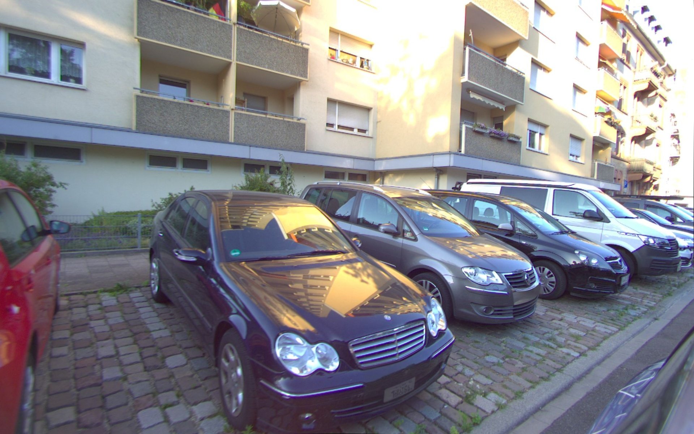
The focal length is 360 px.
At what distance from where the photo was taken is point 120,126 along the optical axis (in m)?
10.7

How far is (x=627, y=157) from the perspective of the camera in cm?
2683

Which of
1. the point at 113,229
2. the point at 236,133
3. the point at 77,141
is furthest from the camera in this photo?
the point at 236,133

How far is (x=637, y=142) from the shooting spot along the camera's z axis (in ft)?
94.0

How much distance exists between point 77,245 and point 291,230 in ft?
16.3

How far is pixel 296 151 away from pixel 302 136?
2.70ft

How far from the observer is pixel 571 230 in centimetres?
640

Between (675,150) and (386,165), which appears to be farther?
(675,150)

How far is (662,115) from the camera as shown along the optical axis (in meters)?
30.3

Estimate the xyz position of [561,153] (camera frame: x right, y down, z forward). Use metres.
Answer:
(11.70, -3.05, 19.20)

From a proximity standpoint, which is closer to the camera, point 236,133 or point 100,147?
point 100,147

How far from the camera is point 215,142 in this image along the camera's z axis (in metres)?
11.6

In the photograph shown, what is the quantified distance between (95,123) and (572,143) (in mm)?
22253

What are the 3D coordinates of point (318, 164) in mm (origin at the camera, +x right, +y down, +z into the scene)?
(-963, -1890, 14454)

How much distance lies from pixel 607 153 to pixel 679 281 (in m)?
21.1

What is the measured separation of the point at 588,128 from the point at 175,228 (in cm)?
2454

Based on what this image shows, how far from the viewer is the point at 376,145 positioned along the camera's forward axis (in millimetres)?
16206

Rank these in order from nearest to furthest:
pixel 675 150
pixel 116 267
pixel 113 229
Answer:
pixel 116 267
pixel 113 229
pixel 675 150

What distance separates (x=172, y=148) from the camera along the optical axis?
10865 millimetres

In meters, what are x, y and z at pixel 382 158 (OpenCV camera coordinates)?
(1.67, -2.17, 14.99)

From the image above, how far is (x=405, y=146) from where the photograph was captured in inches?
586

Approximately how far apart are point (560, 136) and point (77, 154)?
21258mm
